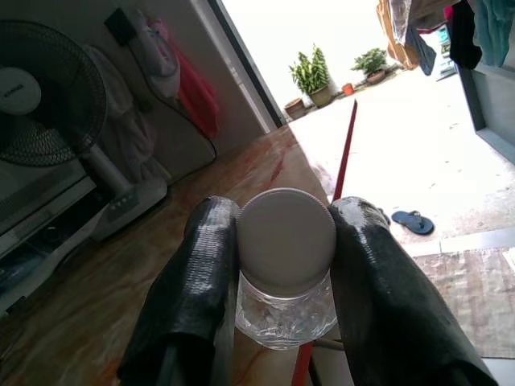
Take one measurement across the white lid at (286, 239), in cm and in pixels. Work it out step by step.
Actual span ≈ 2.9 cm
Edges: (286, 188), (286, 296)
Span in pixels = 296 - 188 = 108 px
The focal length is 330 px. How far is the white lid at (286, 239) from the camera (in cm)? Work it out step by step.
Distance from the camera = focal length * actual span / span in pixels = 330 * 2.9 / 108 = 8.9 cm
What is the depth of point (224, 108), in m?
1.020
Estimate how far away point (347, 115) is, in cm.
69.3
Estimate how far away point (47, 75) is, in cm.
78.4
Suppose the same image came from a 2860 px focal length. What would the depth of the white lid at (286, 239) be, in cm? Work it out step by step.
Distance from the camera = focal length * actual span / span in pixels = 2860 * 2.9 / 108 = 76.8 cm
